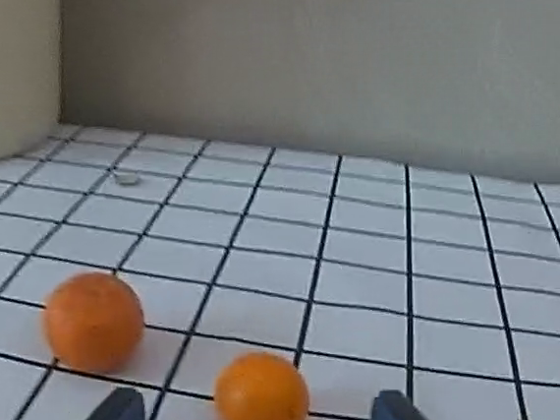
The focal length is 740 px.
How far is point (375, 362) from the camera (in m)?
0.307
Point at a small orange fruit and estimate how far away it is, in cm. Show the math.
Pixel: (90, 316)
Opposite edges: (43, 322), (143, 322)
Apparent size = 143 - 43 = 100 px
True size ~ 3.9 cm
Depth = focal length * true size / apparent size = 740 * 3.9 / 100 = 28.9 cm
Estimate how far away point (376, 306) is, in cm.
34.6
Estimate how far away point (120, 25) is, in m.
0.522
